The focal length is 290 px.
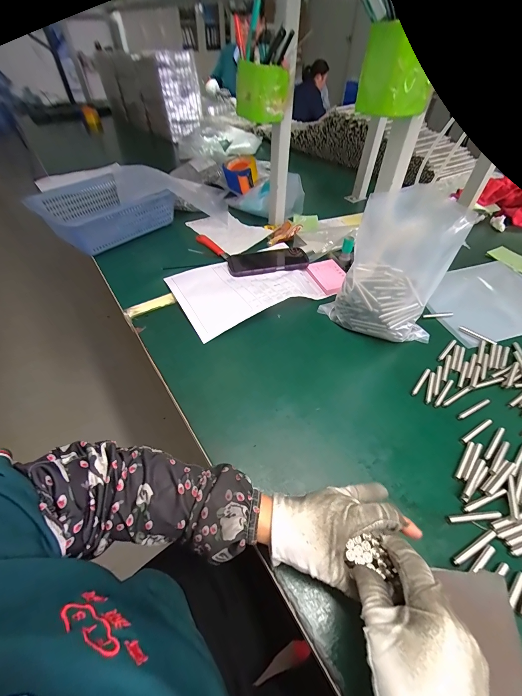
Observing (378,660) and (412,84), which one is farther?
(412,84)

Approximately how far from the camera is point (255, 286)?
57.3 cm

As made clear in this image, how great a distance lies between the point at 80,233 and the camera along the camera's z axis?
0.627 m

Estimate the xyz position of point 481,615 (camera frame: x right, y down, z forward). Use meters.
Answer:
(0.180, 0.218, 0.239)

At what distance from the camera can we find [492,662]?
225mm

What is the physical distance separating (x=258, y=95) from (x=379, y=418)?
24.34 inches

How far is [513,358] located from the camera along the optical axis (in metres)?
0.466

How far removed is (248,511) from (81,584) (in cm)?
13.6

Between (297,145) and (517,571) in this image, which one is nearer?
(517,571)

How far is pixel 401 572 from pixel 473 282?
591 millimetres

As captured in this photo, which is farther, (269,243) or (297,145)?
(297,145)

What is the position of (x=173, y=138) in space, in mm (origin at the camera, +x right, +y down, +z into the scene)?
(-480, -1150, 1604)

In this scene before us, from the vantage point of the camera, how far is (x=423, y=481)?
0.344 metres

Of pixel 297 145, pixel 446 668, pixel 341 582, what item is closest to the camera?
pixel 446 668

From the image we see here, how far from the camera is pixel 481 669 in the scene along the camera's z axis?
17.9 centimetres

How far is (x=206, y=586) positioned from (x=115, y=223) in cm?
72.5

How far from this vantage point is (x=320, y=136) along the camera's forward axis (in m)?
1.233

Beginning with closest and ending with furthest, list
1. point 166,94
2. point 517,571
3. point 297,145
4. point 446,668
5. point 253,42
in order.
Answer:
point 446,668
point 517,571
point 253,42
point 297,145
point 166,94

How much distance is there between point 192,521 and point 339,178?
134.4cm

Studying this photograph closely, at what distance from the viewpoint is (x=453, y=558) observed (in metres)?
0.295

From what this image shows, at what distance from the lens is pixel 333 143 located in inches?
47.27

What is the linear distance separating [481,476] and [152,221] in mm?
848

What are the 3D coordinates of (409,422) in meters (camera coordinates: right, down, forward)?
(0.201, 0.100, 0.396)
